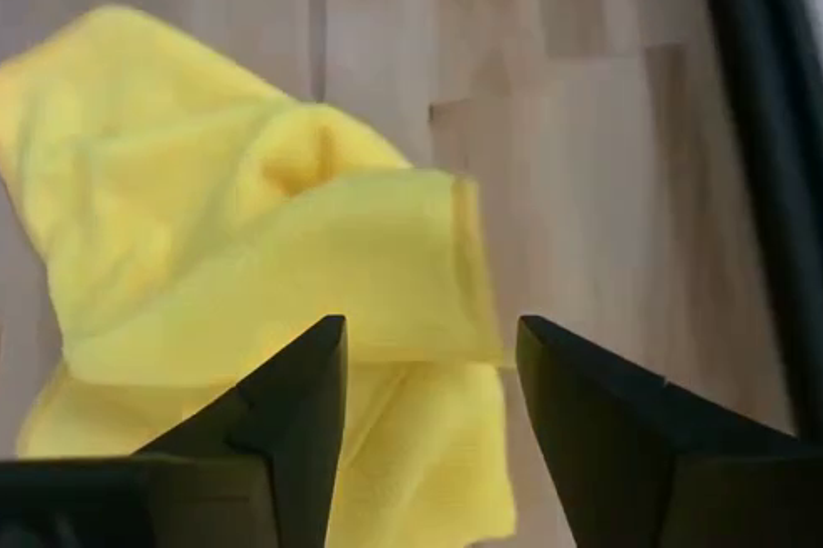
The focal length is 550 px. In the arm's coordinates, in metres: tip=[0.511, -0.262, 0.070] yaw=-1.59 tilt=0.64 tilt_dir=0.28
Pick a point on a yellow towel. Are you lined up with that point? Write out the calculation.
Yellow towel: at (231, 216)
Where the gripper would land if lowered straight down: (460, 348)
Error right in the picture ≈ -0.063 m
Error up in the picture ≈ 0.037 m
Picture right, in the arm's axes = (cos(yaw), sin(yaw)) = (cos(-1.59), sin(-1.59)) = (-0.019, -1.000)
Picture up, in the arm's axes = (-sin(yaw), cos(yaw)) = (1.000, -0.019)
Move = error right × picture right + error up × picture up = -0.063 × (-0.019, -1.000) + 0.037 × (1.000, -0.019) = (0.038, 0.062) m
Goal = tip + move = (0.511, -0.262) + (0.038, 0.062) = (0.549, -0.200) m
Distance to move = √(0.038² + 0.062²) = 0.073 m
Lined up (within 0.02 m)? 0.073 ≥ 0.02, so no
